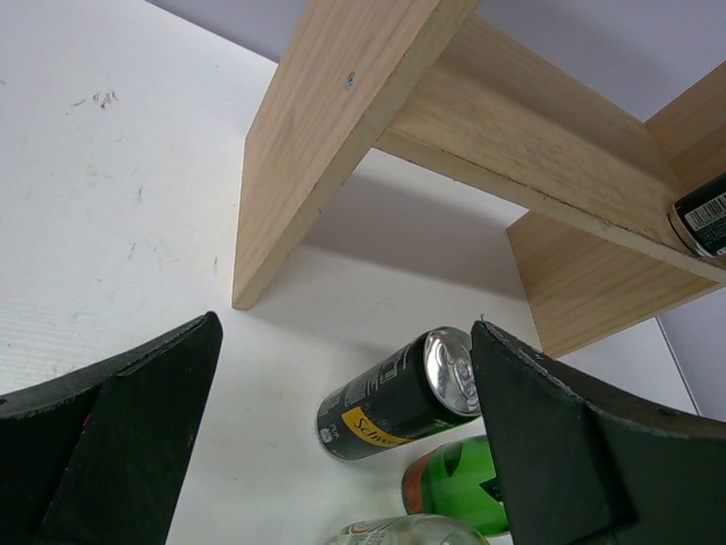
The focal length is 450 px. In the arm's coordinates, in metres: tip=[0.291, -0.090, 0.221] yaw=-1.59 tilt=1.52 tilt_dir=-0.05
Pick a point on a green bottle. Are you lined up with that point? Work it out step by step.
Green bottle: at (452, 481)
Where the gripper would land, going straight down: (195, 459)
Gap right in the picture ≈ 0.168 m
Gap up in the picture ≈ -0.005 m
Picture right, in the arm's axes = (cos(yaw), sin(yaw)) = (cos(-1.59), sin(-1.59)) = (-0.019, -1.000)
Picture up, in the arm's axes = (-sin(yaw), cos(yaw)) = (1.000, -0.019)
Move = gap right × picture right + gap up × picture up = 0.168 × (-0.019, -1.000) + (-0.005) × (1.000, -0.019) = (-0.008, -0.168) m
Goal = tip + move = (0.291, -0.090) + (-0.008, -0.168) = (0.283, -0.258) m
Distance to move = √((-0.008)² + (-0.168)²) = 0.168 m
Lined up (within 0.02 m)? 0.168 ≥ 0.02, so no
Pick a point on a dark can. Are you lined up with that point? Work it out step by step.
Dark can: at (420, 394)
Where the gripper would land, going straight down: (195, 459)
Gap right in the picture ≈ 0.090 m
Gap up in the picture ≈ 0.021 m
Picture right, in the arm's axes = (cos(yaw), sin(yaw)) = (cos(-1.59), sin(-1.59)) = (-0.019, -1.000)
Picture up, in the arm's axes = (-sin(yaw), cos(yaw)) = (1.000, -0.019)
Move = gap right × picture right + gap up × picture up = 0.090 × (-0.019, -1.000) + 0.021 × (1.000, -0.019) = (0.019, -0.090) m
Goal = tip + move = (0.291, -0.090) + (0.019, -0.090) = (0.310, -0.180) m
Distance to move = √(0.019² + (-0.090)²) = 0.092 m
Lined up (within 0.02 m)? 0.092 ≥ 0.02, so no
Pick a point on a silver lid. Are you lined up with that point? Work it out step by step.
Silver lid: at (447, 346)
Where the gripper would land, going straight down: (195, 459)
Gap right in the picture ≈ 0.101 m
Gap up in the picture ≈ 0.047 m
Picture right, in the arm's axes = (cos(yaw), sin(yaw)) = (cos(-1.59), sin(-1.59)) = (-0.019, -1.000)
Picture up, in the arm's axes = (-sin(yaw), cos(yaw)) = (1.000, -0.019)
Move = gap right × picture right + gap up × picture up = 0.101 × (-0.019, -1.000) + 0.047 × (1.000, -0.019) = (0.045, -0.102) m
Goal = tip + move = (0.291, -0.090) + (0.045, -0.102) = (0.336, -0.192) m
Distance to move = √(0.045² + (-0.102)²) = 0.111 m
Lined up (within 0.02 m)? 0.111 ≥ 0.02, so no
